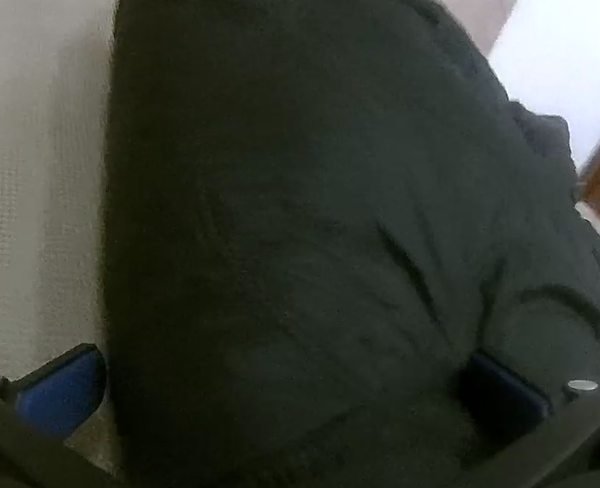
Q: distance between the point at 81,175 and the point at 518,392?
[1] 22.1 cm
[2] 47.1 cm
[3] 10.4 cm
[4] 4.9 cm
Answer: 1
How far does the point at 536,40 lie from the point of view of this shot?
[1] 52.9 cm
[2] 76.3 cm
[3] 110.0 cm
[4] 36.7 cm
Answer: 2
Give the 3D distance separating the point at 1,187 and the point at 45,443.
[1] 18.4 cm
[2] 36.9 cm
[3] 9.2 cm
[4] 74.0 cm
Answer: 1
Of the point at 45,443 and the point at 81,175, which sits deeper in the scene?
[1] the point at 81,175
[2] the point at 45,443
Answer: 1
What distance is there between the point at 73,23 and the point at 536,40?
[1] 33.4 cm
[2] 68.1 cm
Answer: 2
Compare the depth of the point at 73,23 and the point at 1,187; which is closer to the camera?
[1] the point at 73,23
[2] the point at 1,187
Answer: 2
